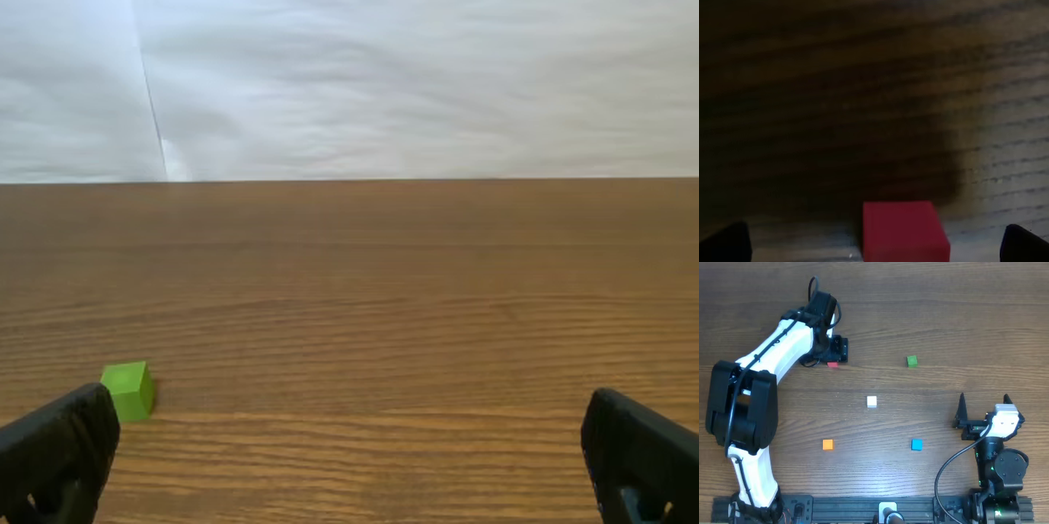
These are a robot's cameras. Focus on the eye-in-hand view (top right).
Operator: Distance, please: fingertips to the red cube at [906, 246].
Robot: Estimated at 0.5 in.
